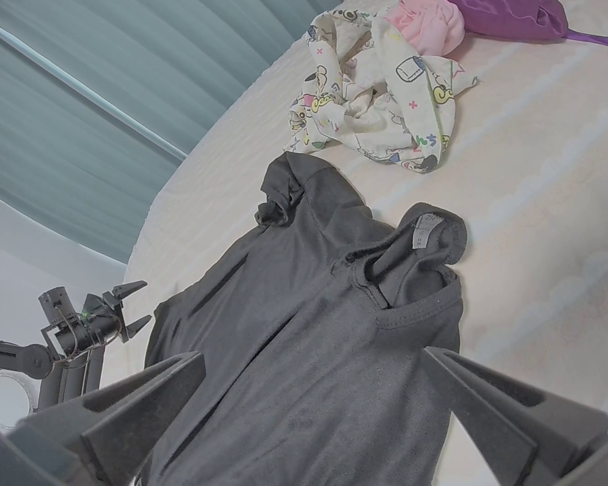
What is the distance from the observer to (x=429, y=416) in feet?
0.398

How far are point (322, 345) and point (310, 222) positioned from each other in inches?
5.32

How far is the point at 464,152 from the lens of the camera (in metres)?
0.184

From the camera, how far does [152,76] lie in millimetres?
1088

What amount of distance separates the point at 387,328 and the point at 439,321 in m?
0.037

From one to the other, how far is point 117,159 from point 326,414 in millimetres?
2017

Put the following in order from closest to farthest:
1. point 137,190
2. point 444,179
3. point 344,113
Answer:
1. point 444,179
2. point 344,113
3. point 137,190

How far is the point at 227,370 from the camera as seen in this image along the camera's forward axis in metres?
0.258

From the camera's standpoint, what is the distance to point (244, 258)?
0.331 metres

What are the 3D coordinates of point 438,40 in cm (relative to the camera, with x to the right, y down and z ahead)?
(15.7, -23.6, 19.7)

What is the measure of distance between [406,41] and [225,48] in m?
1.396

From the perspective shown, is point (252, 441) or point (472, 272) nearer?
point (472, 272)

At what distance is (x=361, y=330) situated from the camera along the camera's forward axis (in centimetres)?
18.0

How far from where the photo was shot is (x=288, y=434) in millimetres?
174

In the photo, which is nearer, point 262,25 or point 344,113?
point 344,113

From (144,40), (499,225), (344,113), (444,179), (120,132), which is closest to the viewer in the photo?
(499,225)

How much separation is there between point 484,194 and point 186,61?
1.607 metres

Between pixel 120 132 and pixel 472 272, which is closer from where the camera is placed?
pixel 472 272

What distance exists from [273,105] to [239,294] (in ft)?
1.744

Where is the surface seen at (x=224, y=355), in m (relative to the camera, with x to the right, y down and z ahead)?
(-0.100, 0.142, 0.275)

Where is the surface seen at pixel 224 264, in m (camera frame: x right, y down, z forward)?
(-0.122, 0.033, 0.353)

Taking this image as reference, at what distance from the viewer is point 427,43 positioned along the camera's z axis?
202 millimetres

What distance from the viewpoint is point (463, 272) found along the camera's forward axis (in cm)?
15.2
